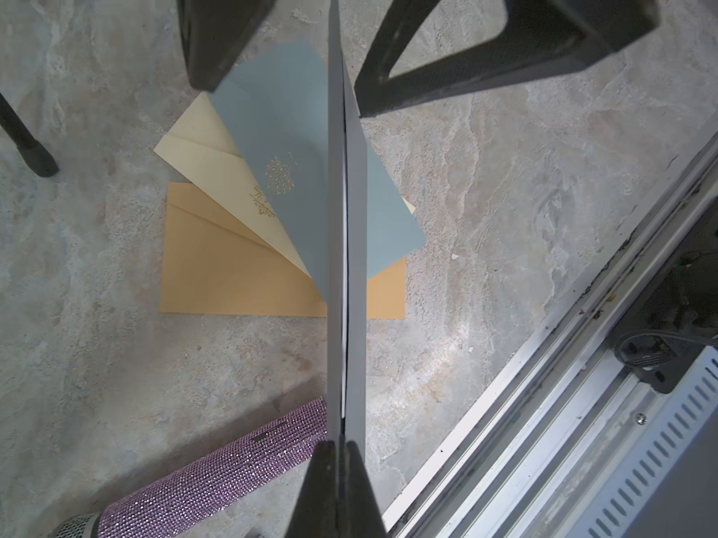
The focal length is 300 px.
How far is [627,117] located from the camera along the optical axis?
33.6 cm

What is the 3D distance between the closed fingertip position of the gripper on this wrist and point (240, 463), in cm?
16.8

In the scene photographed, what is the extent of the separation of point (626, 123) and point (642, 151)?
1.24 inches

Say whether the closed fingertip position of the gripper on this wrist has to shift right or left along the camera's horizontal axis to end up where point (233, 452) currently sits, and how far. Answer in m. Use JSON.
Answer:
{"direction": "left", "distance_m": 0.089}

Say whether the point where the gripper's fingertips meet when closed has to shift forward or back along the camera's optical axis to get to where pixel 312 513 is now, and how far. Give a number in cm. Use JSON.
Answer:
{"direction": "back", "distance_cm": 3.0}

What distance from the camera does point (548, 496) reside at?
272 mm

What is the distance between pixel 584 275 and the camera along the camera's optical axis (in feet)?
1.011

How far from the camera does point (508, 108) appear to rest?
31.6cm

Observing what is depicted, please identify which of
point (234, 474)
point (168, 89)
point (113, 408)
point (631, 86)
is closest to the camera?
point (234, 474)

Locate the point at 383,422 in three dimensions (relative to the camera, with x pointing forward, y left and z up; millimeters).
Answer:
(263, -21, -128)

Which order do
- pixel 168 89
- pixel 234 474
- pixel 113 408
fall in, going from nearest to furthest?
pixel 234 474 < pixel 113 408 < pixel 168 89

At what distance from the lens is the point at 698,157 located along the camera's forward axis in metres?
0.344

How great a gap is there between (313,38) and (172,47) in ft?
0.419

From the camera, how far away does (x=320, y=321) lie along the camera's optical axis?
10.39 inches

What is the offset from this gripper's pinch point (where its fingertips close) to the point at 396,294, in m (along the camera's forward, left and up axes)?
(0.184, -0.039, 0.032)

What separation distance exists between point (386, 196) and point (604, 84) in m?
0.260

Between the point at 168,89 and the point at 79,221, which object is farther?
the point at 168,89

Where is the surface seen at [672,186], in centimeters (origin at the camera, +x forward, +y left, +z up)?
(33.5, -32.1, 7.8)

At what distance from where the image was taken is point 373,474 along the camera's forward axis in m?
0.257

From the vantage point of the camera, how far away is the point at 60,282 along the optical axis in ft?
0.773

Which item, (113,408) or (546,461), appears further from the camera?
(546,461)

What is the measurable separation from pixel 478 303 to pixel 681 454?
227 mm

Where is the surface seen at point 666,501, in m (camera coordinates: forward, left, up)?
(0.282, -0.279, -0.198)

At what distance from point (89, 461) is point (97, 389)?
0.176 feet

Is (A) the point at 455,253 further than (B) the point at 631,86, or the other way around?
(B) the point at 631,86

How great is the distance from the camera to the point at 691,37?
14.18 inches

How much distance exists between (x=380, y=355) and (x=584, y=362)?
0.195m
